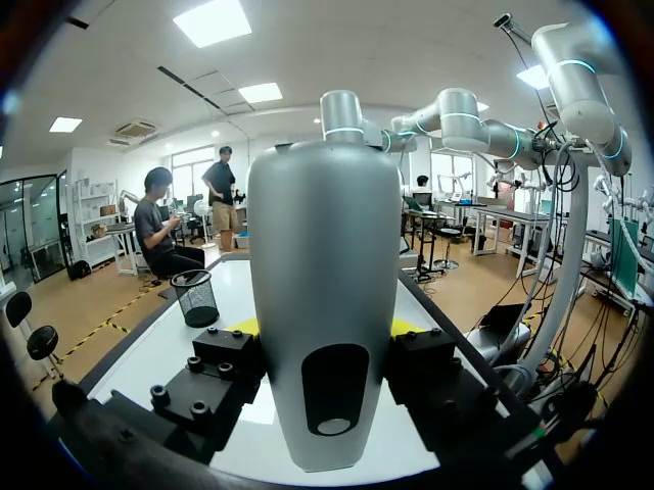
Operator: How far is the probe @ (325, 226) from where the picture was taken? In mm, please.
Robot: Roughly 64 millimetres.
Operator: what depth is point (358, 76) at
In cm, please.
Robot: Point (358, 76) sits about 237 centimetres away.
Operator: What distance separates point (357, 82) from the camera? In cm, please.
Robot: Point (357, 82) sits about 257 centimetres away.
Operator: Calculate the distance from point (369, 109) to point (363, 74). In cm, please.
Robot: That's roughly 128 centimetres.
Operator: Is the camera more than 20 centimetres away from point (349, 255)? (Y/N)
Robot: N
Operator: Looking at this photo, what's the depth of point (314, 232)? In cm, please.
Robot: Maybe 6 centimetres.
